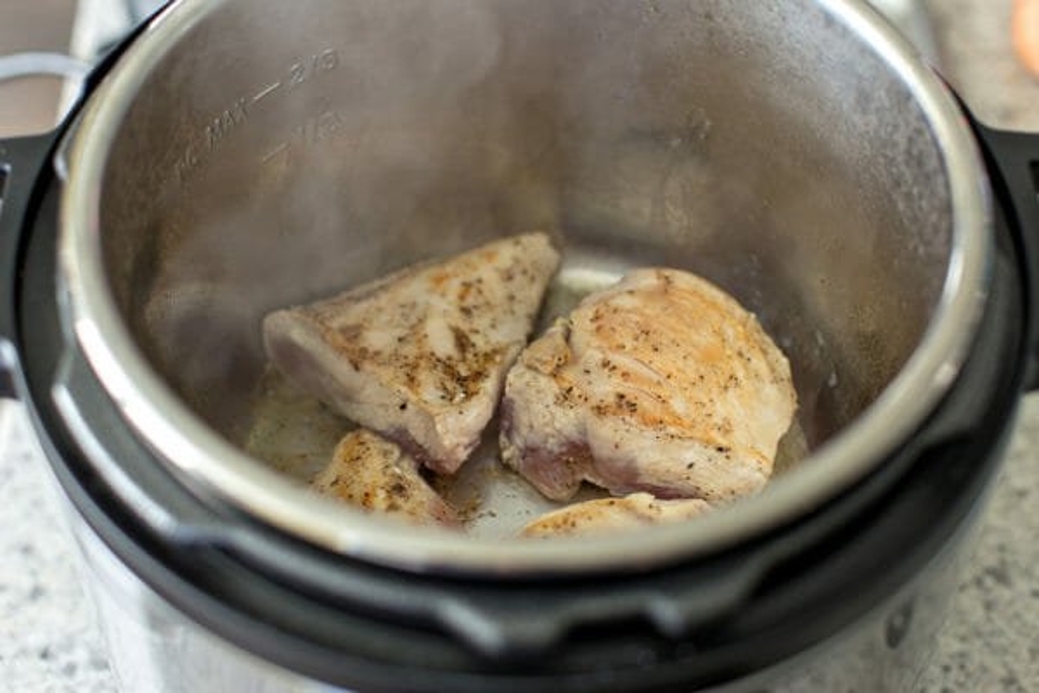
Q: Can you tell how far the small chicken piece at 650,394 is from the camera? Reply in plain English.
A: Its depth is about 658 millimeters.
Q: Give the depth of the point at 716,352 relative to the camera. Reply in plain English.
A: Its depth is about 672 millimeters.
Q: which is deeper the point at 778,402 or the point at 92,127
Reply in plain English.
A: The point at 778,402 sits farther back.
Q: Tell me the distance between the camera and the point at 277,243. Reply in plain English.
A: Roughly 702 millimeters.
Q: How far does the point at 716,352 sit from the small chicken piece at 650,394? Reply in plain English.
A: That's roughly 30 millimeters.
